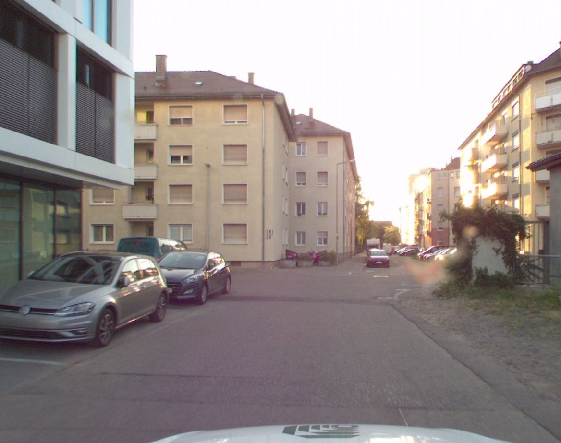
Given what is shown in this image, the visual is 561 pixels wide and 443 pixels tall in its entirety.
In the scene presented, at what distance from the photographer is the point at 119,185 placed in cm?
1517

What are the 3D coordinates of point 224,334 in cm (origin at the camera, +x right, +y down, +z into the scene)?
(-102, 207, 857)

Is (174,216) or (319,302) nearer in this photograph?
(319,302)

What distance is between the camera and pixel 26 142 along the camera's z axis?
10.9 m

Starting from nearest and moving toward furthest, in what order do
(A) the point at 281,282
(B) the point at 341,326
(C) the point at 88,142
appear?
(B) the point at 341,326
(C) the point at 88,142
(A) the point at 281,282

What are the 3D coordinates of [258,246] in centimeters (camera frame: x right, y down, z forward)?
(-147, 178, 3275)

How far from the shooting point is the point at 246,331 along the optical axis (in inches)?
349

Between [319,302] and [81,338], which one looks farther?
[319,302]

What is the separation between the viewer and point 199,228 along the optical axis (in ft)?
109

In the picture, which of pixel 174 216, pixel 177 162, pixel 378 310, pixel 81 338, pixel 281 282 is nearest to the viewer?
pixel 81 338

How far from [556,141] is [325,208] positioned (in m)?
22.5

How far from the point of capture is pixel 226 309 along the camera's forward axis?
12170 mm

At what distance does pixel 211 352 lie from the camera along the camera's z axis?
713 cm

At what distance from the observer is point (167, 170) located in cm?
3379

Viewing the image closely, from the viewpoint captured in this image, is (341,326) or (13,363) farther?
(341,326)

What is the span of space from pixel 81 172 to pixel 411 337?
9.50 m

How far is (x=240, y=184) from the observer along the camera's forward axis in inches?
1310

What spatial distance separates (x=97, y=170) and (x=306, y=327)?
7.84 metres

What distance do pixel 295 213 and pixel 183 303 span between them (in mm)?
36474

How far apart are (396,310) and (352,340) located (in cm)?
443

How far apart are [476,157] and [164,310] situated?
52205 mm

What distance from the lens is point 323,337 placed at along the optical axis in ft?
27.2

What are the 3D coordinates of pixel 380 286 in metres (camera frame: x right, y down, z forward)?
(4.13, 2.64, 18.66)
